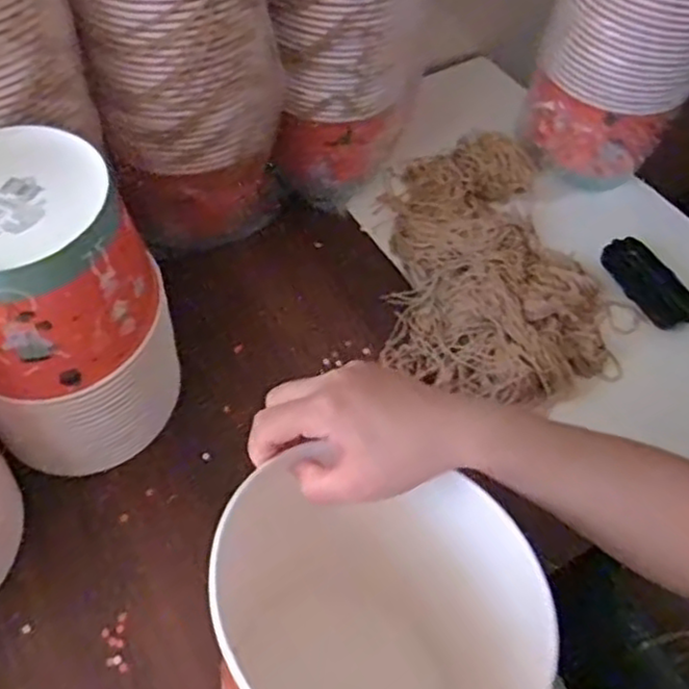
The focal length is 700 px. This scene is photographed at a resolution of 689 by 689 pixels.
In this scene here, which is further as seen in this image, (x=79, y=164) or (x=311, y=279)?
(x=311, y=279)

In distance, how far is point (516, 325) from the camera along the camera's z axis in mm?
676

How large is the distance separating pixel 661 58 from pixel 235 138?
0.460 m

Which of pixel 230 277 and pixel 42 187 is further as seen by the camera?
pixel 230 277

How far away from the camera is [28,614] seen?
568 millimetres

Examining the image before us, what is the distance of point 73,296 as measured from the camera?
46.0 centimetres

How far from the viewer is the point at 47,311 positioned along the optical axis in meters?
0.454

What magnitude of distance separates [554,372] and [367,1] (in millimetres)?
376

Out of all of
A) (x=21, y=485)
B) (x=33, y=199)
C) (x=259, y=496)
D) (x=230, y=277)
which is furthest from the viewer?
(x=230, y=277)

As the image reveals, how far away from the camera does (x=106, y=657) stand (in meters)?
0.554

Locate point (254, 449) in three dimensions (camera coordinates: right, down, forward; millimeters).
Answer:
(-49, 53, 391)

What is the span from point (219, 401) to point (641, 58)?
56.6 centimetres

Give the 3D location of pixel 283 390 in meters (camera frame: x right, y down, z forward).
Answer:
(-0.035, 0.023, 0.402)

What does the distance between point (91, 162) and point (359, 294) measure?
0.358 meters

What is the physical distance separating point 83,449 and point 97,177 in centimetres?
23.6

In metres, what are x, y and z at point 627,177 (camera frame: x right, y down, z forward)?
(0.349, -0.211, 0.857)

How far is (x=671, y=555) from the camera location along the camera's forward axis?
1.365ft

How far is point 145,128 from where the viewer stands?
23.23 inches

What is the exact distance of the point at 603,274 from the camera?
2.563 feet

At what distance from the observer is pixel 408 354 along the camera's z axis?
2.311 ft

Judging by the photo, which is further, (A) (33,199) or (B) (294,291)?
(B) (294,291)

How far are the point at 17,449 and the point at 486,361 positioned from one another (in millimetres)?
420

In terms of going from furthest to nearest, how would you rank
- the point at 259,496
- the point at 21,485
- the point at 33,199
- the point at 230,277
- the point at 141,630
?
the point at 230,277 > the point at 21,485 > the point at 141,630 > the point at 259,496 > the point at 33,199
